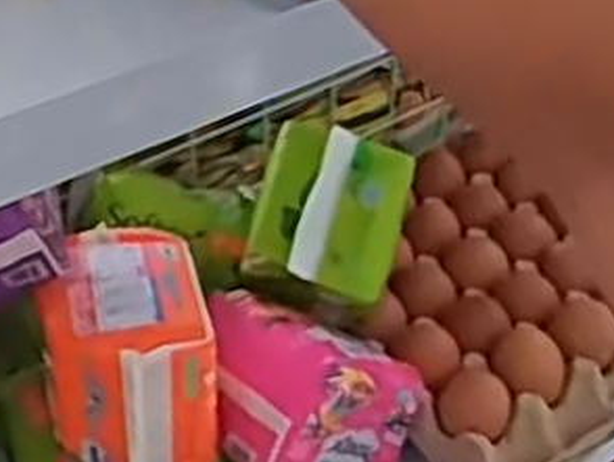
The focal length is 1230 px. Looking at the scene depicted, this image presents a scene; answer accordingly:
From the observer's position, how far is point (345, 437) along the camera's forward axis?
2.305ft

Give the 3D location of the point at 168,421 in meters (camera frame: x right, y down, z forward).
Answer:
(-0.072, 0.099, 0.637)

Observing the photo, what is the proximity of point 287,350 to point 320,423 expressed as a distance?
4.4 centimetres

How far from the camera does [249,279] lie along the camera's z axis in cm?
72.6

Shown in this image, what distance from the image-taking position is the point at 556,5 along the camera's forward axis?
0.261 metres

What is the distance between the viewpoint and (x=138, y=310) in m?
0.630

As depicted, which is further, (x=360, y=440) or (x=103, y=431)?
(x=360, y=440)

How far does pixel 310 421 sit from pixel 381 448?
80 millimetres

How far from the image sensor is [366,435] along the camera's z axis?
712 millimetres

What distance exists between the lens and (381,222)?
27.88 inches

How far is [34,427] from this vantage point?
2.276 feet

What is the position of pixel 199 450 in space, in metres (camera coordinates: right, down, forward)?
(-0.057, 0.117, 0.654)

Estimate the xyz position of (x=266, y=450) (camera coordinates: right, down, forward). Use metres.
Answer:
(-0.022, 0.119, 0.663)

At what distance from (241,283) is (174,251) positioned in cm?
7.2

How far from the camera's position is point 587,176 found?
10.70 inches

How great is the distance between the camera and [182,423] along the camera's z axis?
642 millimetres

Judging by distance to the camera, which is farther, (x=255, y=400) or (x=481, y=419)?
(x=481, y=419)

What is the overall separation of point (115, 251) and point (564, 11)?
45.3 centimetres

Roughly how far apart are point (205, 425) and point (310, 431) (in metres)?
0.059

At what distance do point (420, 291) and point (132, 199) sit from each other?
204 mm
